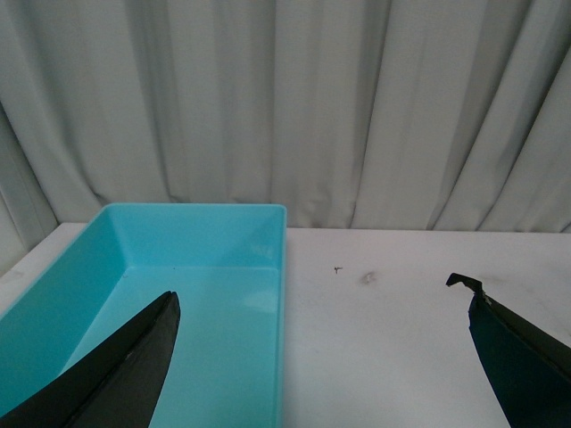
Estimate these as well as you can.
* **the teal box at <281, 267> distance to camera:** 15.5 inches.
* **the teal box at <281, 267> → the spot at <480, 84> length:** 14.2 inches.
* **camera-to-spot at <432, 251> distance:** 22.0 inches.
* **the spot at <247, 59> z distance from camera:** 17.9 inches.
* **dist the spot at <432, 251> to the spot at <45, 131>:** 23.6 inches.
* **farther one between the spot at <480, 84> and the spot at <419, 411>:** The spot at <480, 84>.
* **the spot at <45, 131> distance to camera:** 19.6 inches.
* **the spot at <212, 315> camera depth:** 17.2 inches.
